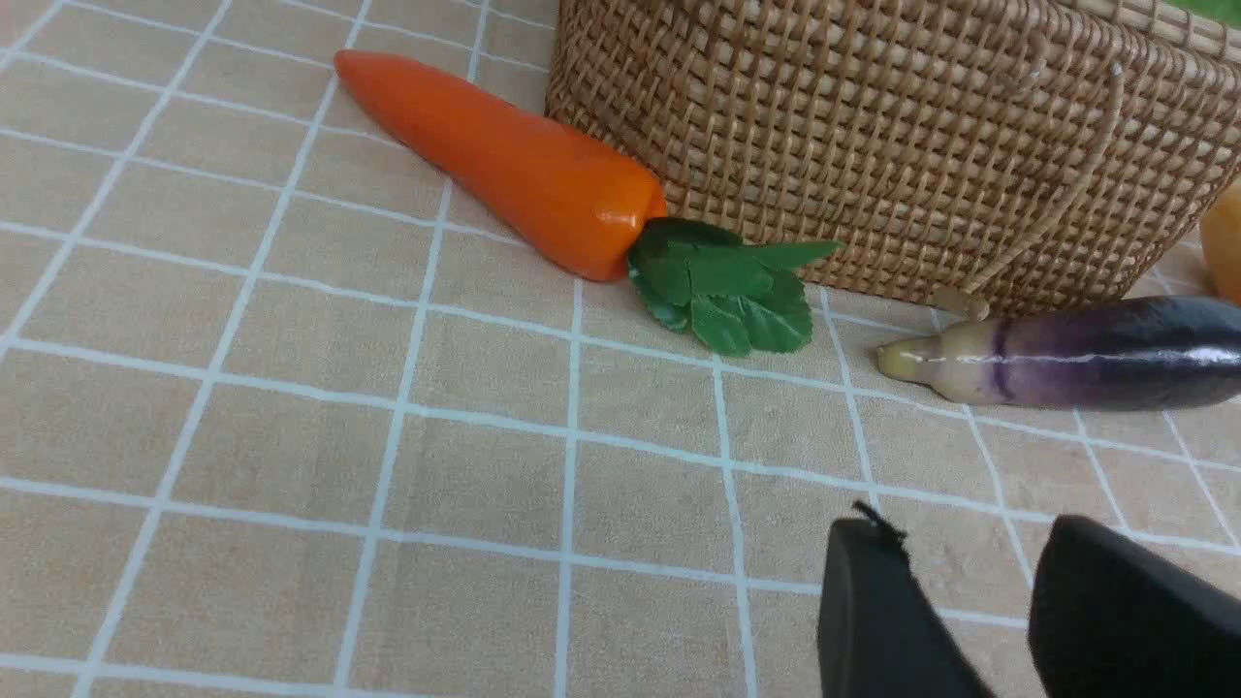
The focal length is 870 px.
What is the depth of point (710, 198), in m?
0.313
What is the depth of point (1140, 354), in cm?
31.3
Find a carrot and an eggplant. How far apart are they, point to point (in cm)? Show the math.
Carrot: at (504, 160), depth ~ 30.6 cm
Eggplant: at (1086, 353), depth ~ 31.3 cm
Difference in the image plane ~ 21.7 cm
Depth difference = 31.3 - 30.6 = 0.7 cm
Total distance = sqrt(difference in the image plane**2 + depth difference**2) = sqrt(21.7**2 + 0.7**2) = 21.7 cm
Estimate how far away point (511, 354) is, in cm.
27.5
